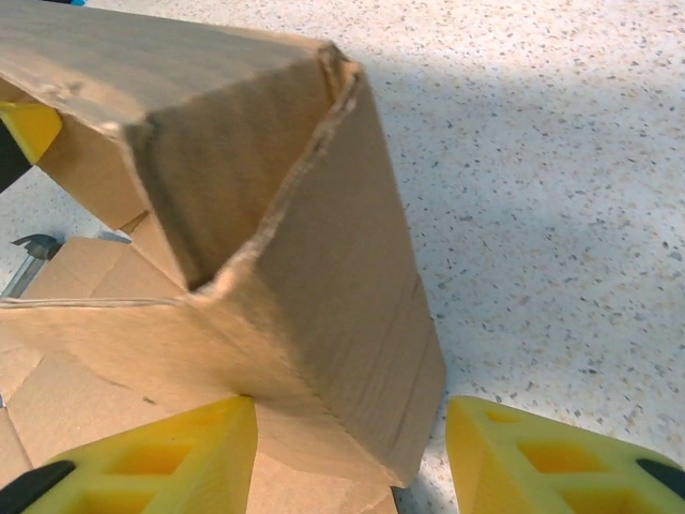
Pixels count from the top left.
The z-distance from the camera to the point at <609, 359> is 19 centimetres.
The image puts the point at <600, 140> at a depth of 24 centimetres.
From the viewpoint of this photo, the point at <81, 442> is 28 centimetres away.
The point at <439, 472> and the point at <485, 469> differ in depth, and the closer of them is the point at <485, 469>.
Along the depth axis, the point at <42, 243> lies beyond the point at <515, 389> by 18 centimetres.
